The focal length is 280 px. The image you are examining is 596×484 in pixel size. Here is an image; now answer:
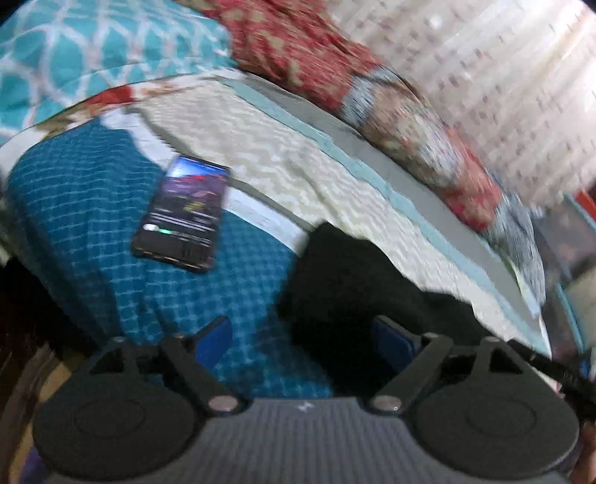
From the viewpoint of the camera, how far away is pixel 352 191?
0.463 m

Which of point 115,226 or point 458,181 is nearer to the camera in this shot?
point 115,226

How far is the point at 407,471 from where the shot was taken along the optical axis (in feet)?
0.124

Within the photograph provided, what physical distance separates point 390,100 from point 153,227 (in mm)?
802

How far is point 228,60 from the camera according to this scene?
1.773ft

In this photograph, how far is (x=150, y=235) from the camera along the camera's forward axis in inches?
7.93

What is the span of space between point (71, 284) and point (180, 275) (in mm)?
92

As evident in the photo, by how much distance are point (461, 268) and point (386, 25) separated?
3.800ft

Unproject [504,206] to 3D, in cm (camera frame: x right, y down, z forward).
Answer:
(71.5, -17.3, 79.5)

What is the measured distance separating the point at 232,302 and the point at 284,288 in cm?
5.1

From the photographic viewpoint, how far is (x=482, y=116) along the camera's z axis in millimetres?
1081

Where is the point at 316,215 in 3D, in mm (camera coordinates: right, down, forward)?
(14, -49, 343)

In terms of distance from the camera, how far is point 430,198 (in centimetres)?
72.2

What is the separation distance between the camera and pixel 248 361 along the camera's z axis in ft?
0.620

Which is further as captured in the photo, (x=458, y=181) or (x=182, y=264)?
(x=458, y=181)

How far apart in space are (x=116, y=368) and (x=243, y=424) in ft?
0.197

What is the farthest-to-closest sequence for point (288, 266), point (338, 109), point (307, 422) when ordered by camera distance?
point (338, 109)
point (288, 266)
point (307, 422)

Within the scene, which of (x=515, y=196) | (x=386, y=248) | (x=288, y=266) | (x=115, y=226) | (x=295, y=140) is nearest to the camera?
(x=115, y=226)

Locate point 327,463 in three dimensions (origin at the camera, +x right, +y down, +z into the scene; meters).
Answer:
(0.004, 0.040, 0.042)

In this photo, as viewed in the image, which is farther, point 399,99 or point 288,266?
point 399,99

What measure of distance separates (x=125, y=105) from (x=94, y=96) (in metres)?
0.052

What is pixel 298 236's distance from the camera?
303 mm

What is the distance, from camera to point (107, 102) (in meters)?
0.262
